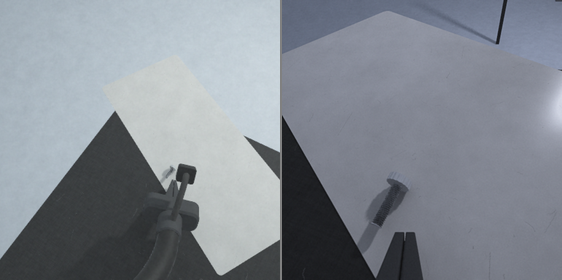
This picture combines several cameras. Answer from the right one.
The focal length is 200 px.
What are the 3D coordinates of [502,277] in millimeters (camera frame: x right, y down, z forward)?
(47, 80, 114)

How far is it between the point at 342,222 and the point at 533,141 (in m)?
0.169

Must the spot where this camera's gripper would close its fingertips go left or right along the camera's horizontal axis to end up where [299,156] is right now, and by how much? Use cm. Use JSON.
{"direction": "left", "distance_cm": 10.9}

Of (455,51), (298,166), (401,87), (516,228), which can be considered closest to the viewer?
(516,228)

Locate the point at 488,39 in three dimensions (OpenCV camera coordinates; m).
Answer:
(0.708, -1.064, 2.076)

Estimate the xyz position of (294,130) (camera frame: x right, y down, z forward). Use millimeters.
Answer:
(-139, -11, 214)

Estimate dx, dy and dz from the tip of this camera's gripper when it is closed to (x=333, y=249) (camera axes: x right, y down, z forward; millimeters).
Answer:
(-51, 16, 16)

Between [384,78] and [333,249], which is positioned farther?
[384,78]

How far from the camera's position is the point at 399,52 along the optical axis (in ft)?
0.971

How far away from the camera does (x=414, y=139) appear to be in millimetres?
187

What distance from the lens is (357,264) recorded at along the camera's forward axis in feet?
0.419

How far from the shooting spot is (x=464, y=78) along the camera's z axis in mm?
237

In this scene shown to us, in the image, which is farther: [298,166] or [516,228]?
[298,166]

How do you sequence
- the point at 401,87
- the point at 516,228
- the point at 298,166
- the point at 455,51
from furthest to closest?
the point at 455,51 > the point at 401,87 > the point at 298,166 > the point at 516,228

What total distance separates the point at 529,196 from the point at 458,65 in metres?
0.183

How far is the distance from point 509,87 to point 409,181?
0.514 ft

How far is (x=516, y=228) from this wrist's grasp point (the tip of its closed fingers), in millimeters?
74

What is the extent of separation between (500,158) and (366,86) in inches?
7.18

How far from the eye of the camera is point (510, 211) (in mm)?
137

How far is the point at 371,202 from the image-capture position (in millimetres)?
152

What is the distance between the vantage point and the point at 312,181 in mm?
171

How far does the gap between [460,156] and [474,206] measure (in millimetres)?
44

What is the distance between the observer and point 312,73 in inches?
11.24

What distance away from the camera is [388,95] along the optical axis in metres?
0.234

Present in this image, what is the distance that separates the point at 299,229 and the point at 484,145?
162 mm

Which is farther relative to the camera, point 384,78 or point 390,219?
point 384,78
